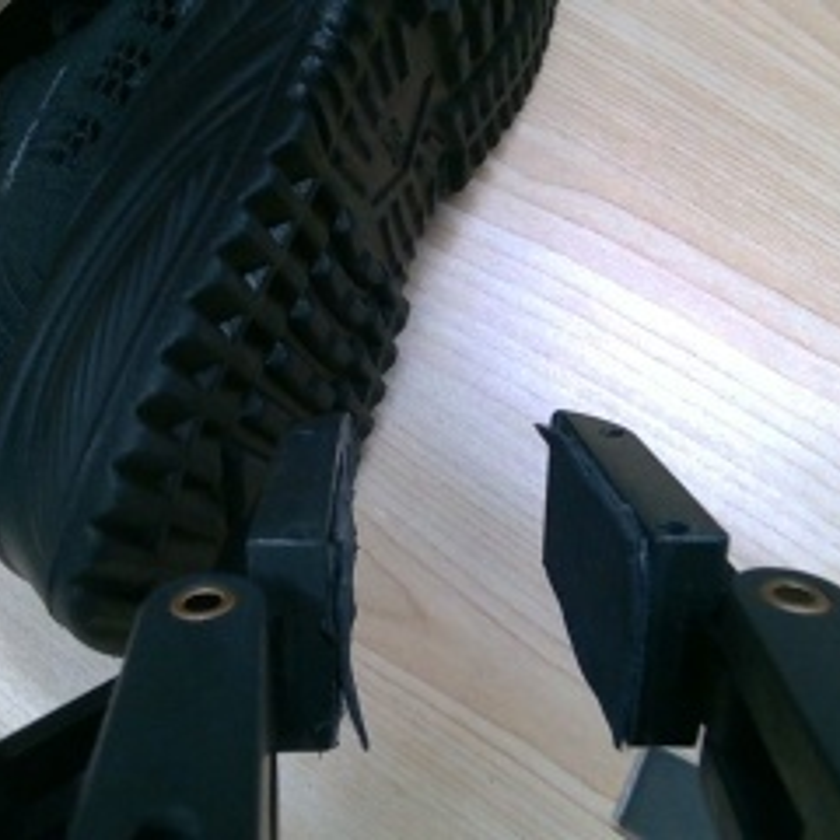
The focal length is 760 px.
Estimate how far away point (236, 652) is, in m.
0.063
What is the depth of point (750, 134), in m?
0.229
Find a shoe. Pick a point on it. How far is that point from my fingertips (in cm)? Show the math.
Where the fingertips would meet: at (447, 464), depth ≈ 11.2 cm
Shoe: at (145, 306), depth ≈ 12.0 cm
Forward = object depth - fingertip depth = 12.0 - 11.2 = 0.8 cm
Right of the fingertips ≈ -4.7 cm
Down from the fingertips ≈ -2.4 cm
Distance = √(forward² + right² + down²) = √(0.8² + (-4.7)² + (-2.4)²) = 5.3 cm
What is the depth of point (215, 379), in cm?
12.4
